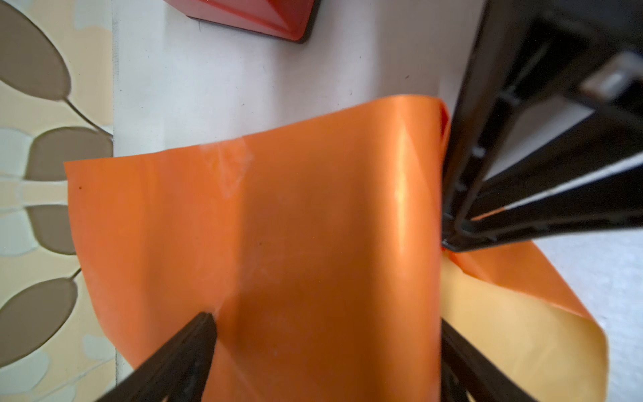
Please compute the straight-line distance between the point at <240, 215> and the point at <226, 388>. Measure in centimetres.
approx. 6.7 centimeters
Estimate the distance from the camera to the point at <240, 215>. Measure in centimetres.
approx. 9.6 centimeters
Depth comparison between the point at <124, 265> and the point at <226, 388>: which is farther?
the point at <124, 265>
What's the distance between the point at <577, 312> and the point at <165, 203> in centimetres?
approx. 20.1 centimeters
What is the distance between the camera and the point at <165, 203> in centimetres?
approx. 12.3 centimeters
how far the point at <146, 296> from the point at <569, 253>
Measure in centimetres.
approx. 21.9 centimeters
